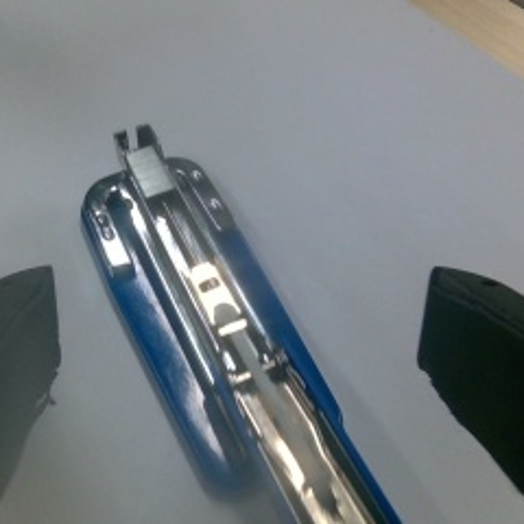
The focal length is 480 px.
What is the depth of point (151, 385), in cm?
16.7
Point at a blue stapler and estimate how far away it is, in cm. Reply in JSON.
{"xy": [249, 400], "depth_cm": 13.2}
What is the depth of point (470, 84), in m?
0.259
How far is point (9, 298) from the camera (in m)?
0.083
